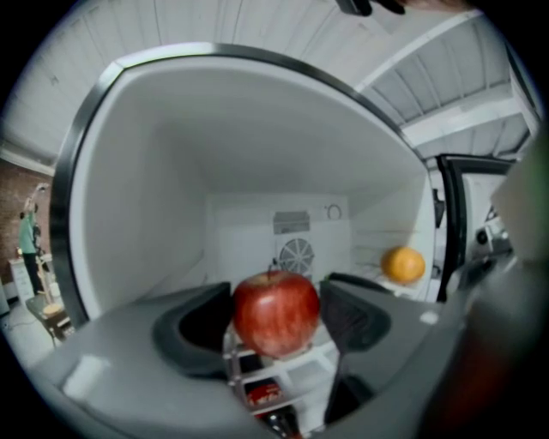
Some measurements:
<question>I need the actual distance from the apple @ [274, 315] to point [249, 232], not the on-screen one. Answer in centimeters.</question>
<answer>About 17.1 centimeters, straight-line.</answer>
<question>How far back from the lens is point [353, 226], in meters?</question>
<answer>0.311 meters, roughly.</answer>
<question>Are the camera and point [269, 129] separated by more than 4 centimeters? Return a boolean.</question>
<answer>True</answer>
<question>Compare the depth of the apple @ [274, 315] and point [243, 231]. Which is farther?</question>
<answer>Farther: point [243, 231]</answer>
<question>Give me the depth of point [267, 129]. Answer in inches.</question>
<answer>Estimated at 3.3 inches.</answer>
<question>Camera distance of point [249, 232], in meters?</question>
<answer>It's about 0.237 meters away.</answer>
